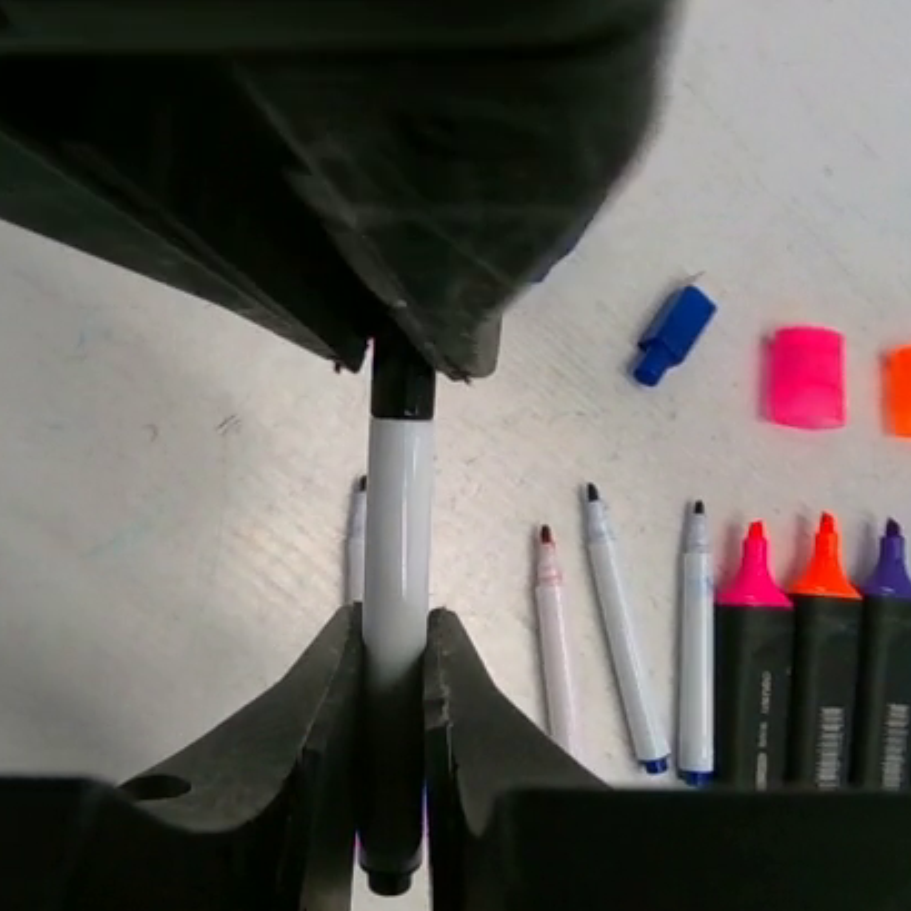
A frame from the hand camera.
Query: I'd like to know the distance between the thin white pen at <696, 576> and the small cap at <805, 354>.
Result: 83 mm
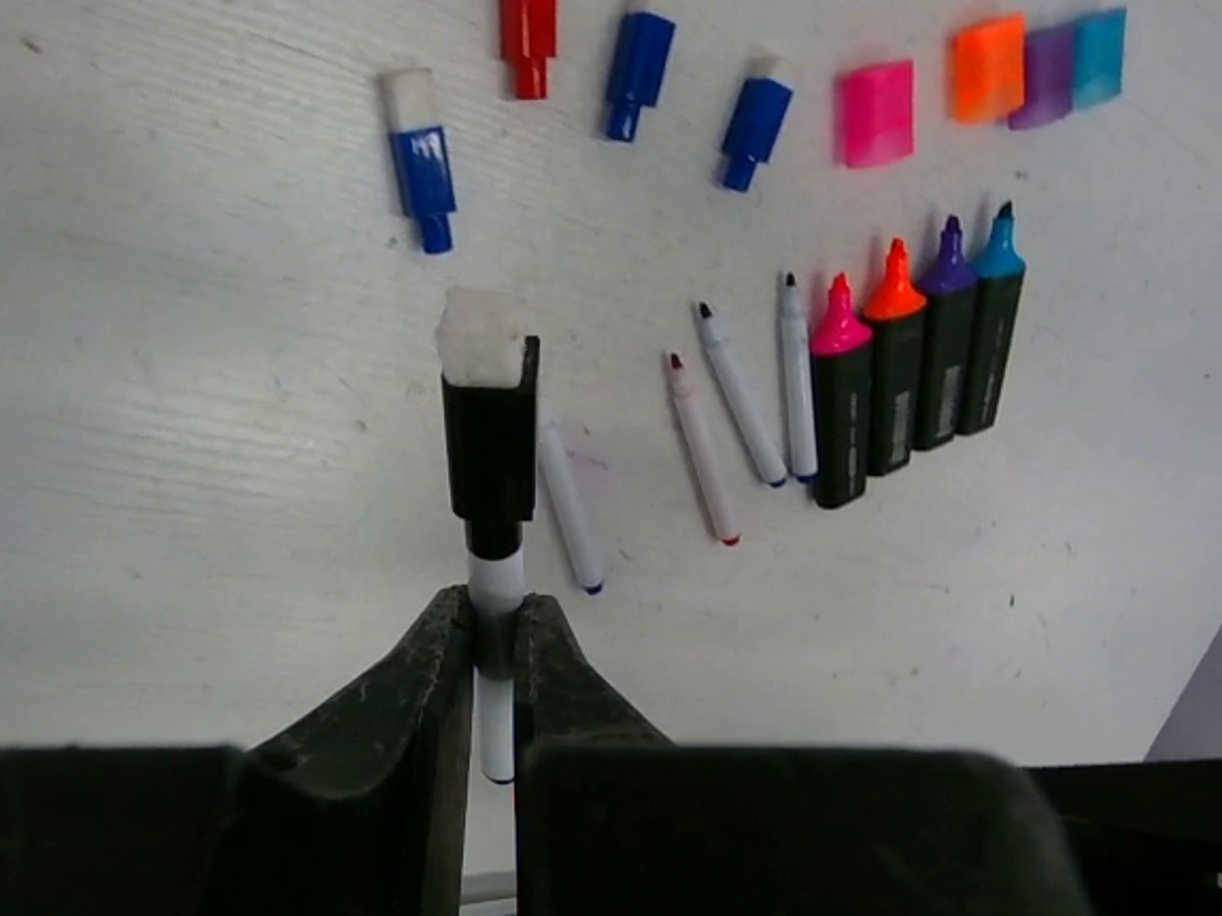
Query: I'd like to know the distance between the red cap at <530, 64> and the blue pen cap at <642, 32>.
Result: 36 mm
